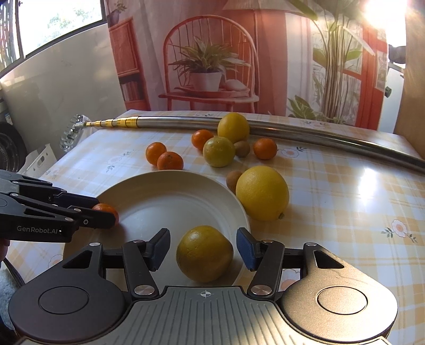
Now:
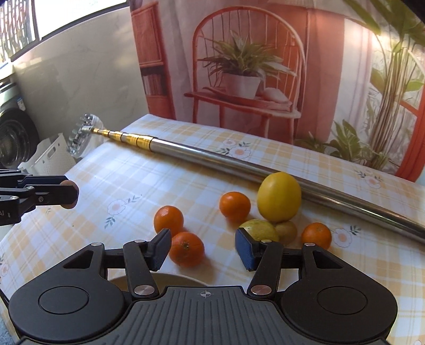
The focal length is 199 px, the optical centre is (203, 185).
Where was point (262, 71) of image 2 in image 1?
[222, 67]
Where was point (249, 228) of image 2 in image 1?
[212, 140]
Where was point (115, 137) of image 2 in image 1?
[107, 124]
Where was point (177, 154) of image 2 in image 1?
[158, 124]
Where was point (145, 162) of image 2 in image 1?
[133, 134]
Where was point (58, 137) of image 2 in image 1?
[45, 148]
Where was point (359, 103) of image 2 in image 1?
[307, 79]
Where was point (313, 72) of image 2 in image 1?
[264, 61]
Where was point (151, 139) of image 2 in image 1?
[137, 118]
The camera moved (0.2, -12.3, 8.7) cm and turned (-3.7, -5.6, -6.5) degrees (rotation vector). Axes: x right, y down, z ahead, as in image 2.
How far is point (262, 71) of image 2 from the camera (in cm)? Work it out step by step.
Match in image 1: (222, 67)
Lens distortion: too large to triangulate
Estimated depth ≈ 54.3 cm
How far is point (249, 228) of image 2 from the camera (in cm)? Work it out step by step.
Match in image 1: (212, 140)
Lens distortion: small
Corrected for the turn = (212, 140) rotated by (3.7, 5.6, 6.5) degrees = (238, 128)
Shift in y = 128 − 228 = -100 px
Pixels from centre = 128 − 185 = -57 px
Depth = (focal length × move down − pixels from centre × move ahead) ÷ shift = (199 × (-12.3) − (-57) × 8.7) ÷ (-100) = (-2447.7 − (-495.9)) ÷ (-100) = -1951.8 ÷ (-100) = 19.5 cm
